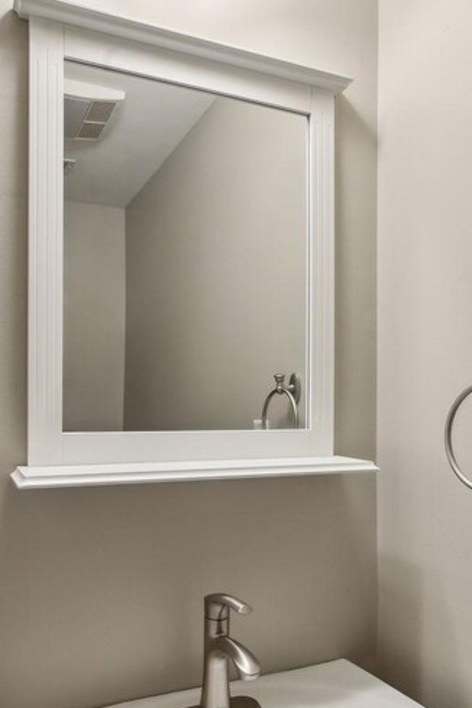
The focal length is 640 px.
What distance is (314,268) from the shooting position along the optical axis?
1.20 m

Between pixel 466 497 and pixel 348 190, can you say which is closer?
pixel 466 497

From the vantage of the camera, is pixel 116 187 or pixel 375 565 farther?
pixel 375 565

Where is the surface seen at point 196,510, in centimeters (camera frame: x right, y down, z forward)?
(-7, 27, 108)

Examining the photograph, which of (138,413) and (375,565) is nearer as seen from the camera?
(138,413)

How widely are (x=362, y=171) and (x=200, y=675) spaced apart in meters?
0.98

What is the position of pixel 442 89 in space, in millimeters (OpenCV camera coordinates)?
(348, -444, 1137)

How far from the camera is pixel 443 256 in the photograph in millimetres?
1118

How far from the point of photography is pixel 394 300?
1236 millimetres

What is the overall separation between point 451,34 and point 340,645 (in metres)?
1.09

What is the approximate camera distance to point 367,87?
1.29 metres

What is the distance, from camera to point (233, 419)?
1.11 metres

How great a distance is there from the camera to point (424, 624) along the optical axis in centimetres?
111

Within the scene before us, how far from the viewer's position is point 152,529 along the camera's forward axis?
1.04m

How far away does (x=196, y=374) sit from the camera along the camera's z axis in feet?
3.56

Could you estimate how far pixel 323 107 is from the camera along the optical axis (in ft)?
3.99

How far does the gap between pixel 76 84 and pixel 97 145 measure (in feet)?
0.31

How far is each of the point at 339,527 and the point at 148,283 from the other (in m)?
0.58

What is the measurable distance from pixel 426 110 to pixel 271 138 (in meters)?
0.27

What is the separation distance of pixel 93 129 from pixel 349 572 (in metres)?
0.90

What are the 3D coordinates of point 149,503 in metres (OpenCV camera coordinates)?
(-0.14, 0.25, 1.04)
